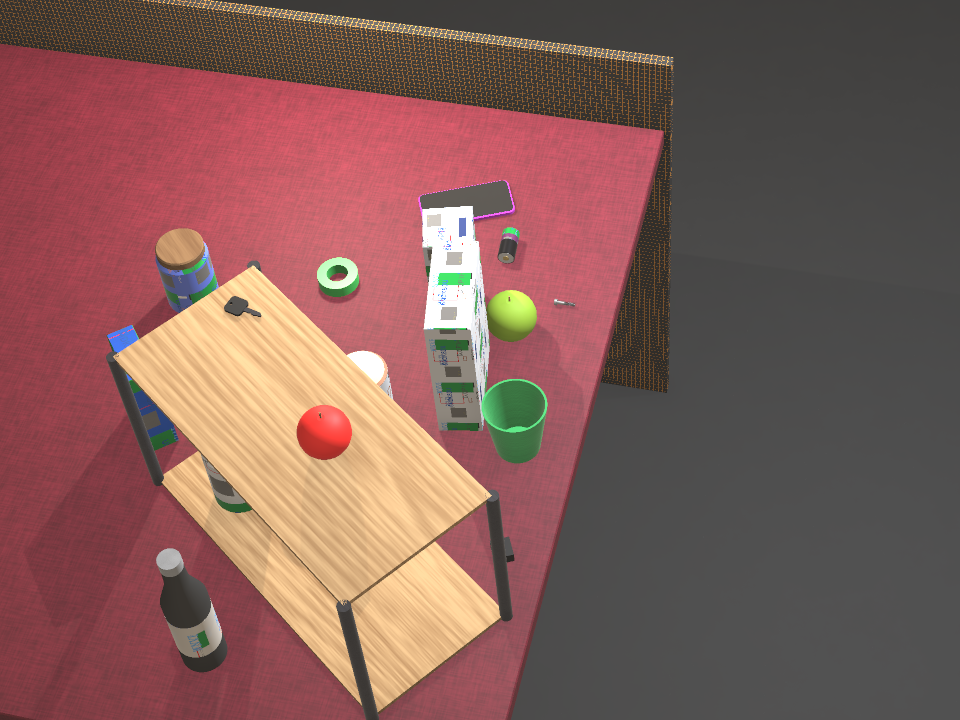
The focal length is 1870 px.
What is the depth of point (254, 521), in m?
2.54
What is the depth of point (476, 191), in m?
2.88
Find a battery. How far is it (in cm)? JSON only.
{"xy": [508, 245], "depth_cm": 278.5}
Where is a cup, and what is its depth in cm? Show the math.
Pixel: (515, 418)
Edge pixels: (514, 379), (514, 462)
Size in the image = 462 - 379 = 83 px
Physical size: about 11.4 cm
Distance = focal length * physical size / size in the image = 1870 * 11.4 / 83 = 256.8 cm
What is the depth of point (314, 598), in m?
2.46
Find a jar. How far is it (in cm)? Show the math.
Pixel: (184, 268)
Edge pixels: (160, 276), (210, 260)
Size in the image = sqrt((210 - 160)^2 + (276 - 260)^2) = 52 px
Physical size: about 7.6 cm
Distance = focal length * physical size / size in the image = 1870 * 7.6 / 52 = 273.3 cm
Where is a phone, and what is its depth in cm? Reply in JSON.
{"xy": [474, 195], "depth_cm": 287.5}
